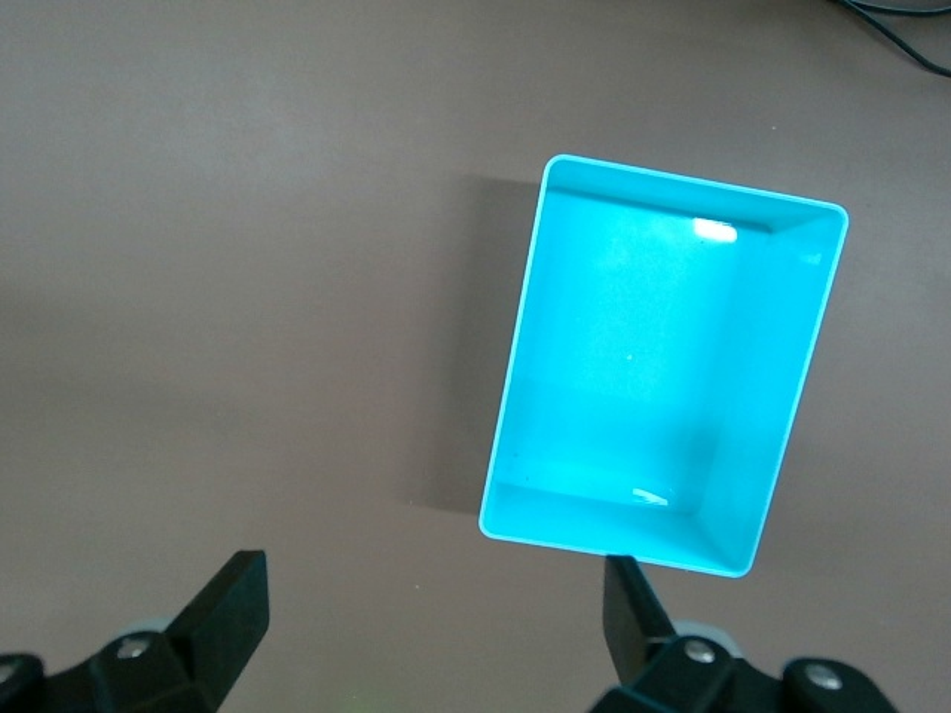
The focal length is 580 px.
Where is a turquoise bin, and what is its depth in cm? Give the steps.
Position in the image: (675, 290)
Edge pixels: (513, 342), (799, 396)
Apparent size = sqrt((799 - 513)**2 + (396 - 342)**2) = 291 px
Real size ~ 25.3 cm
Depth = focal length * real size / apparent size = 580 * 25.3 / 291 = 50.4 cm
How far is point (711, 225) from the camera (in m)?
0.55
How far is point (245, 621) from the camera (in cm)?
13.5
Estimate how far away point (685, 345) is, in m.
0.56
